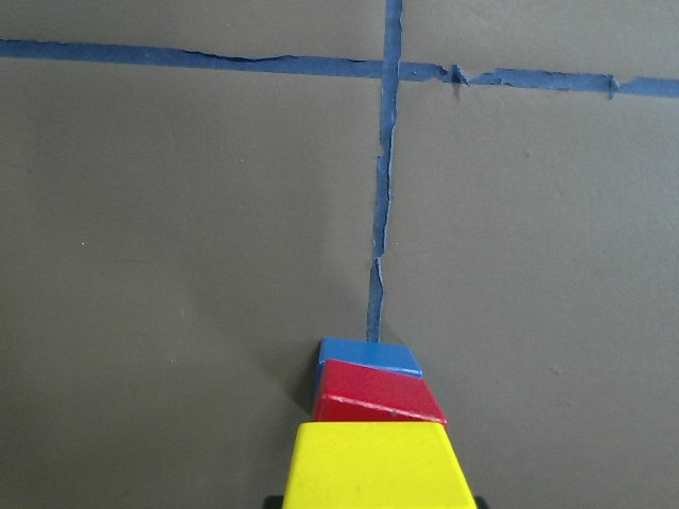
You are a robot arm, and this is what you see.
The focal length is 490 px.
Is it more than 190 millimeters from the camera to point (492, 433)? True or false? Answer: true
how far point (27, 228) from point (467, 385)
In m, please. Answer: 0.266 meters
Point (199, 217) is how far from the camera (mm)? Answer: 278 millimeters
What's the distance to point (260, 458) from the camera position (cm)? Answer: 28.7 centimeters
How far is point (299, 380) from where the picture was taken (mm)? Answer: 285 millimeters
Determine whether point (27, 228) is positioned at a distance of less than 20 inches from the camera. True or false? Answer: true
